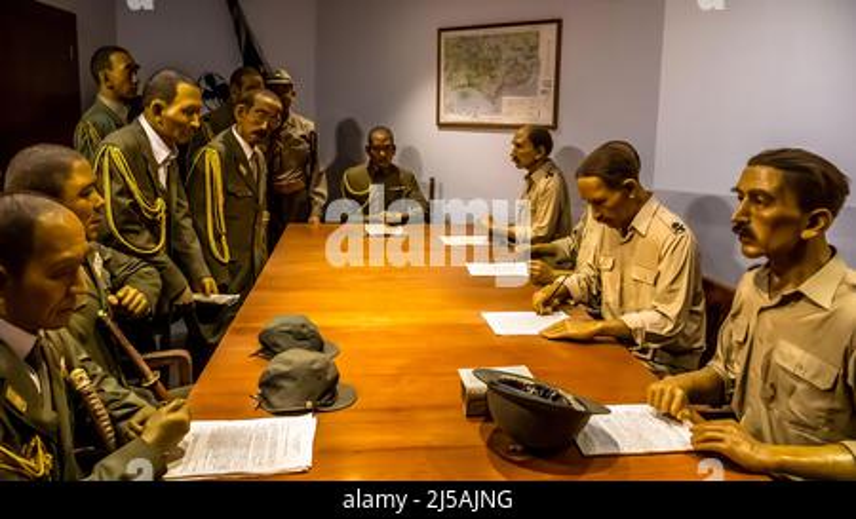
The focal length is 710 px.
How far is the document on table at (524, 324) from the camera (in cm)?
227.3
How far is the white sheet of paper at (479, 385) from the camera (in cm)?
154.1
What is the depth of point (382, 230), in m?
4.168
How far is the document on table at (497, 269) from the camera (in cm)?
310.5
